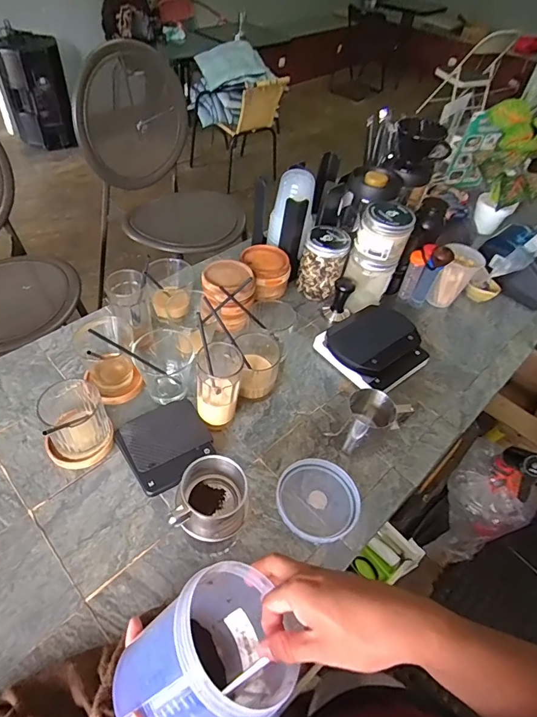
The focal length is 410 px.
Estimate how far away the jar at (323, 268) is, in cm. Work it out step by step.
Edges: (334, 227), (310, 300)
Actual span ≈ 16.5 cm
Span in pixels = √((334 − 310)² + (300 − 227)²) = 77 px
Distance from the camera = focal length × actual span ÷ span in pixels = 410 × 16.5 ÷ 77 = 87.9 cm
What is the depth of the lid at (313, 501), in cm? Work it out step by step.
Edges: (316, 458), (316, 544)
Actual span ≈ 12.6 cm
Span in pixels = 544 − 458 = 86 px
Distance from the camera = focal length × actual span ÷ span in pixels = 410 × 12.6 ÷ 86 = 60.1 cm
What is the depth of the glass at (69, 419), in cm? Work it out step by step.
Edges: (57, 383), (88, 457)
Actual span ≈ 11.9 cm
Span in pixels = √((88 − 57)² + (457 − 383)²) = 80 px
Distance from the camera = focal length × actual span ÷ span in pixels = 410 × 11.9 ÷ 80 = 61.0 cm
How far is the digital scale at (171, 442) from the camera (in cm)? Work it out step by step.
Edges: (129, 467), (205, 424)
Actual span ≈ 13.5 cm
Span in pixels = √((205 − 129)² + (467 − 424)²) = 87 px
Distance from the camera = focal length × actual span ÷ span in pixels = 410 × 13.5 ÷ 87 = 63.6 cm
